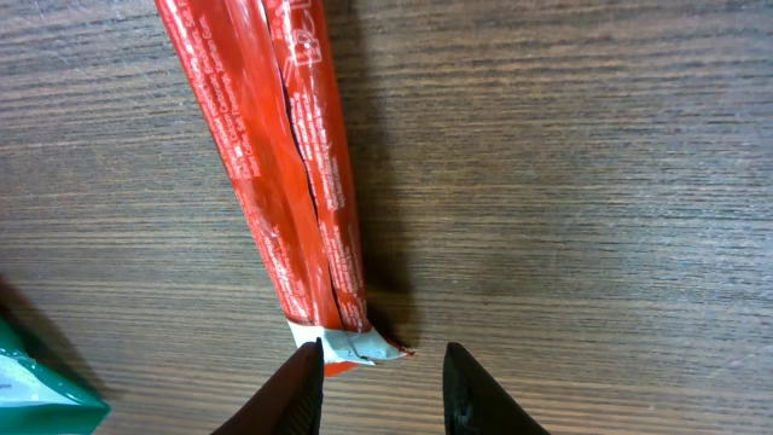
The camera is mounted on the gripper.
What distance is the pale green plastic packet located at 50,406 from the camera at?
1) 0.172 m
2) 0.090 m
3) 0.330 m

1

Determine whether the gripper is lined up with the red snack packet located at 250,44 to a tolerance of 0.045 m.
1) Yes
2) No

2

Should you shift left or right to be lined up with the pale green plastic packet located at 50,406?
1) right
2) left

2

wrist view, fingers at the pale green plastic packet located at 50,406, up or down?
1) up
2) down

2

Depth estimate for the red snack packet located at 250,44, please.
1) 0.033 m
2) 0.066 m

2

